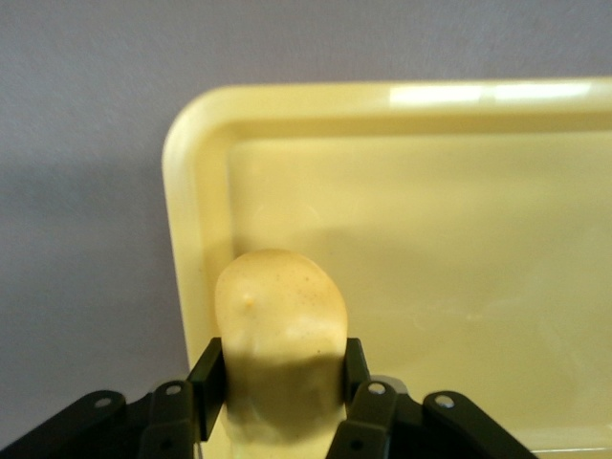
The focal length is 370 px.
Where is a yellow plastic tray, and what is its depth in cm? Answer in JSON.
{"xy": [451, 203], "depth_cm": 21.0}
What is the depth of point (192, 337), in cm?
20.7
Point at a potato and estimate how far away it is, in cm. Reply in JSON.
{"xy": [279, 306], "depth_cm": 13.8}
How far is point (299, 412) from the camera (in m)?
0.132
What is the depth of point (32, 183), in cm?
20.7
